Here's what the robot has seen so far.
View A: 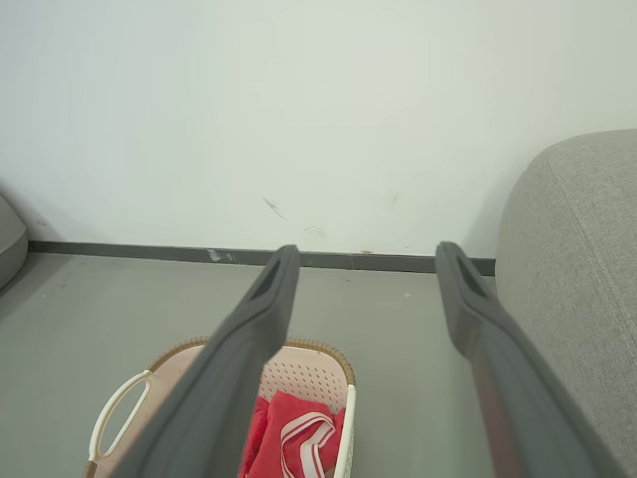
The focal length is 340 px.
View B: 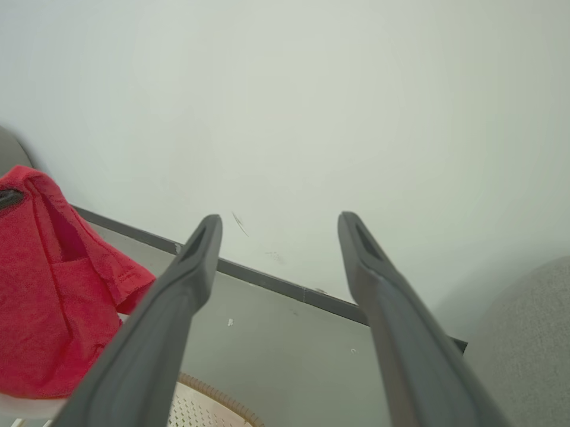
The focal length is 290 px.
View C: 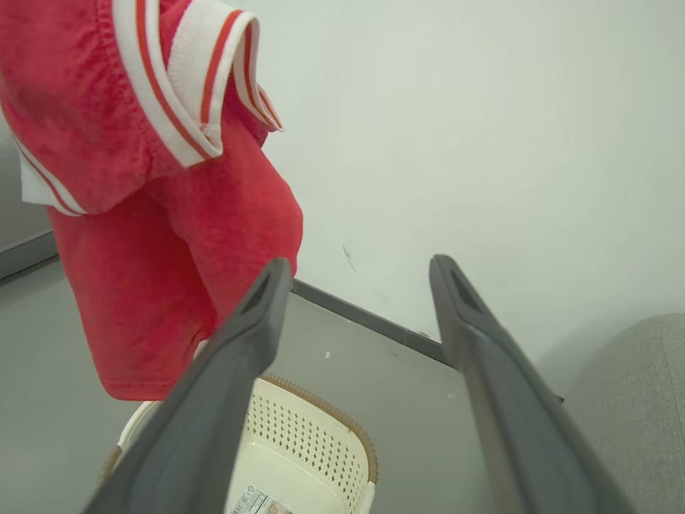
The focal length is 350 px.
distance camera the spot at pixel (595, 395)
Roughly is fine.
15 inches
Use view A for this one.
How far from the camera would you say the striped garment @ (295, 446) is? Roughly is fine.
16 inches
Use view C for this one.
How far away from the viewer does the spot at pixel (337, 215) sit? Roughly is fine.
27 inches
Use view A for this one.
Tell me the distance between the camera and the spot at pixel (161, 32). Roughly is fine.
21 inches
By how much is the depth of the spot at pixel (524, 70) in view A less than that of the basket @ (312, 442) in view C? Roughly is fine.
3 inches
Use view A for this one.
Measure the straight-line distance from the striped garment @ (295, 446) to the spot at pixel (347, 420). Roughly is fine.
5 inches
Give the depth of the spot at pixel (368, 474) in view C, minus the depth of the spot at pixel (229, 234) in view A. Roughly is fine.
-16 inches
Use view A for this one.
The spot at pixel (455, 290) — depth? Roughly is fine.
3 inches
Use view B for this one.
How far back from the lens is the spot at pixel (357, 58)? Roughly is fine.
14 inches
